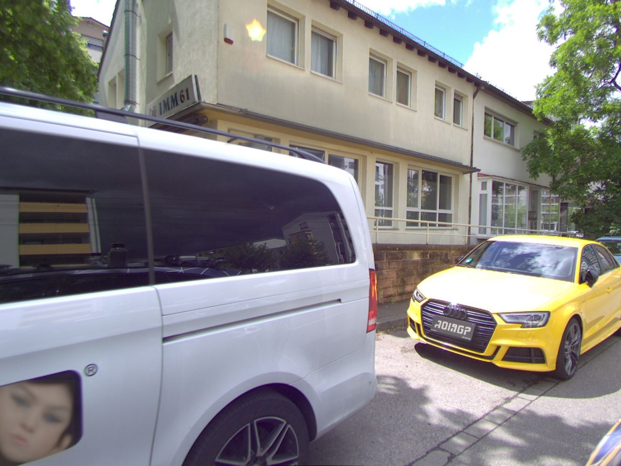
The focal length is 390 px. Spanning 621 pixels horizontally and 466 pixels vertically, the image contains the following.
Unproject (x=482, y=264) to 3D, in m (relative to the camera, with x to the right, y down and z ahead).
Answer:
(2.28, 0.40, 5.04)

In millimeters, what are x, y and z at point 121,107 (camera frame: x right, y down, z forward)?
(-760, -486, 1568)

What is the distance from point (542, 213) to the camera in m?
19.0

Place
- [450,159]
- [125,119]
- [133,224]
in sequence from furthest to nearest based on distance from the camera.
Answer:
[450,159] → [125,119] → [133,224]

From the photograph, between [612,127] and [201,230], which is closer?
[201,230]

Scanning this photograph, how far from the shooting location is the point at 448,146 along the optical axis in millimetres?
13691

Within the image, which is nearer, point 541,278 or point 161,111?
point 161,111

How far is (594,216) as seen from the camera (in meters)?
15.7

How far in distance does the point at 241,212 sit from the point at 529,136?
20.8m

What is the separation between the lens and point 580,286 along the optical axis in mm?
4198

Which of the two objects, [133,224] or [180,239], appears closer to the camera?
[133,224]

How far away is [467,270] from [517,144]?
53.8 ft

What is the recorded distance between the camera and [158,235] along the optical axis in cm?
157

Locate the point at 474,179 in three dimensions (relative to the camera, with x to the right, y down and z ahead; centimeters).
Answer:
(651, -205, 1514)

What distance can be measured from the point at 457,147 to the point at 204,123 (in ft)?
45.8

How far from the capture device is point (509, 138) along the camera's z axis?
1858 centimetres

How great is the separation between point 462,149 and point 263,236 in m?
14.1

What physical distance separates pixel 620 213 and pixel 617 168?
2296 millimetres

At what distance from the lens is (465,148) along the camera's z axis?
14459 millimetres

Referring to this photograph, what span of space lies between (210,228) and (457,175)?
47.0ft

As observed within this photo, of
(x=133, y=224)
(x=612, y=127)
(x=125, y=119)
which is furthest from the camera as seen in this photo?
(x=612, y=127)

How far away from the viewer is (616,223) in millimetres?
14580

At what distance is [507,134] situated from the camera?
17.7 meters
